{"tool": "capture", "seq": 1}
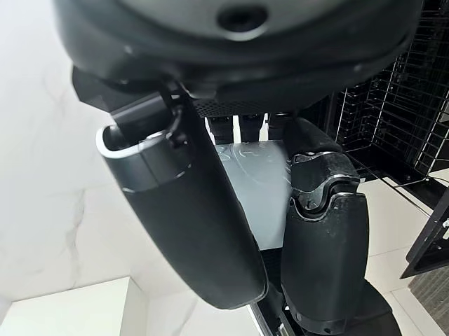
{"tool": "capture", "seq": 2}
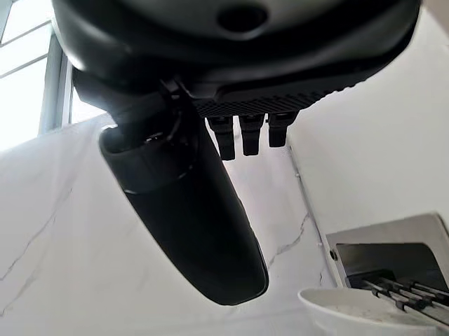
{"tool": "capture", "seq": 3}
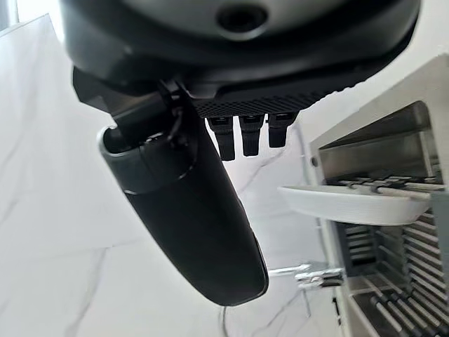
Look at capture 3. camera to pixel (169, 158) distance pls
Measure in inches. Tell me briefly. Approximately 2.5 inches.
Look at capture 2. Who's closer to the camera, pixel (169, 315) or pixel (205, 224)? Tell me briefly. Pretty sure it's pixel (205, 224).
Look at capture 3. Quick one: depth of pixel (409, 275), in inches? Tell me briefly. It's 12.9 inches away.
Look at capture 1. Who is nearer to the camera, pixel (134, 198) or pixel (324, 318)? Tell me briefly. I'd say pixel (134, 198).
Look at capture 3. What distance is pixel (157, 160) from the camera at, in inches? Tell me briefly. 2.5 inches from the camera.
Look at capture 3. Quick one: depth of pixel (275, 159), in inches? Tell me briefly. The camera is 23.2 inches from pixel (275, 159).
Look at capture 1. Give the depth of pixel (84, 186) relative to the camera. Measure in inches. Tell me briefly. Roughly 31.3 inches.
